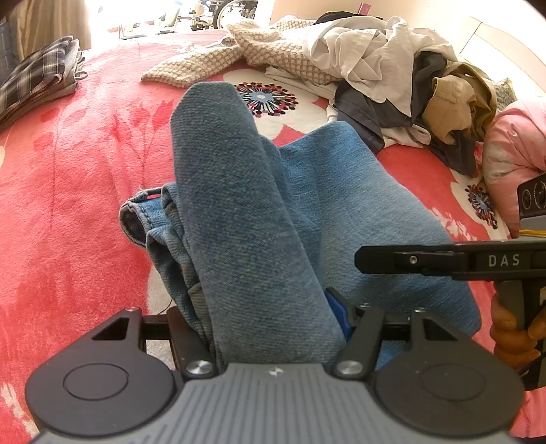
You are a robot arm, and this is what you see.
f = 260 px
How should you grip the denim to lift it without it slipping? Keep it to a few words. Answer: Pinch a thick fold firmly
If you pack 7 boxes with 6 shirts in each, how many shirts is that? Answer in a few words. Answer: 42 shirts
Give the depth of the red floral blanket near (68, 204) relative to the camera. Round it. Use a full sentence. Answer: Along the camera's viewing axis, the red floral blanket near (68, 204) is 22 centimetres out.
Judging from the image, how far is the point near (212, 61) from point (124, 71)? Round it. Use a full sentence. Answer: From the point near (212, 61) to point (124, 71) it is 19 centimetres.
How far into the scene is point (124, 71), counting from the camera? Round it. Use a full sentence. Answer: Measured from the camera, point (124, 71) is 39 centimetres away.
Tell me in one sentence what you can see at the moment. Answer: Blue denim is bunched up in front of my black gripper on a red floral cover, with a pile of beige and dark clothes behind it and a hand holding a black device on the right.
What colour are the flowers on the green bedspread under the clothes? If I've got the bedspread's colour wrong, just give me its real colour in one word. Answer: Red
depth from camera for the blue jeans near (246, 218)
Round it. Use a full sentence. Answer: Relative to the camera, the blue jeans near (246, 218) sit at a depth of 8 centimetres.
